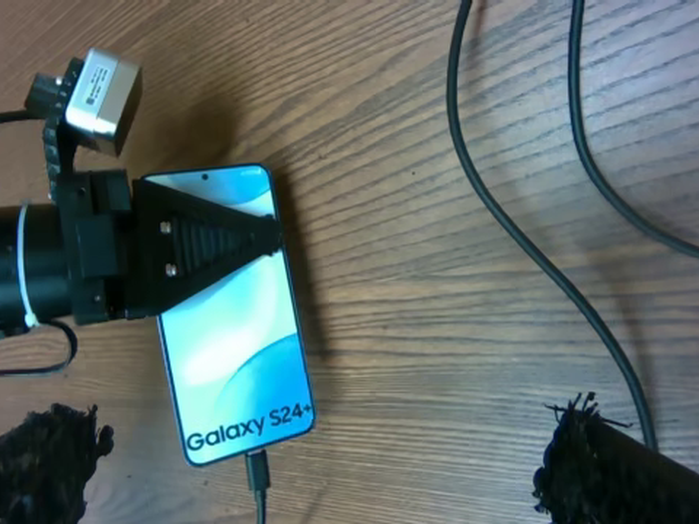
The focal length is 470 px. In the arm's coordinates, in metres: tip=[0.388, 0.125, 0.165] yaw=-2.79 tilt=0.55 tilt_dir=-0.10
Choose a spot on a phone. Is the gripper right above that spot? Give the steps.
Phone: pixel (229, 332)
Where the gripper would land: (491, 270)
Offset right in the picture ≈ -0.123 m
Offset up in the picture ≈ -0.037 m
Picture right, in the arm's axes = (cos(yaw), sin(yaw)) = (cos(-2.79), sin(-2.79)) = (-0.939, -0.344)
Picture up, in the arm's axes = (-sin(yaw), cos(yaw)) = (0.344, -0.939)
Move = offset right * picture right + offset up * picture up = -0.123 * (-0.939, -0.344) + (-0.037) * (0.344, -0.939) = (0.103, 0.077) m
Goal = tip + move = (0.388, 0.125) + (0.103, 0.077) = (0.491, 0.202) m
Distance to move = sqrt(0.103^2 + 0.077^2) = 0.129 m
Lined up (within 0.02 m)? 0.129 >= 0.02, so no
